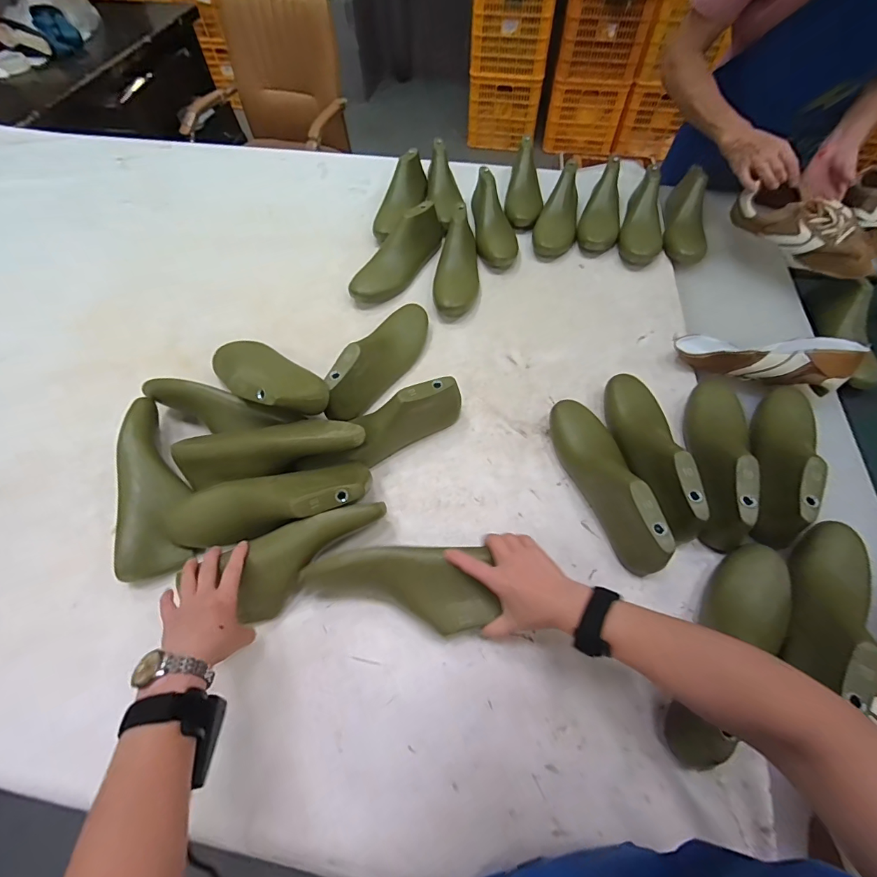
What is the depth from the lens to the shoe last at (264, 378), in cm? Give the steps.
Opposite edges: (216, 350), (322, 412)
Real size across the line of sight ≈ 18.7 cm
Apparent size = √((322 - 216)² + (412 - 350)²) = 123 px
Focal length ≈ 410 px
Distance = focal length × real size / apparent size = 410 × 18.7 / 123 = 62.3 cm
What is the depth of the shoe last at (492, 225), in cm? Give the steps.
Opposite edges: (480, 167), (506, 270)
Real size across the line of sight ≈ 22.6 cm
Apparent size = √((506 - 480)² + (270 - 167)²) = 106 px
Distance = focal length × real size / apparent size = 410 × 22.6 / 106 = 87.4 cm
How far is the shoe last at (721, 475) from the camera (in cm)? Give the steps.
Opposite edges: (710, 376), (735, 548)
Real size across the line of sight ≈ 24.2 cm
Apparent size = √((735 - 710)² + (548 - 376)²) = 174 px
Distance = focal length × real size / apparent size = 410 × 24.2 / 174 = 57.0 cm
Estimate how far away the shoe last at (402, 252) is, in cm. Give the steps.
Opposite edges: (435, 208), (358, 303)
Real size across the line of sight ≈ 24.5 cm
Apparent size = √((435 - 358)² + (303 - 208)²) = 122 px
Distance = focal length × real size / apparent size = 410 × 24.5 / 122 = 82.3 cm
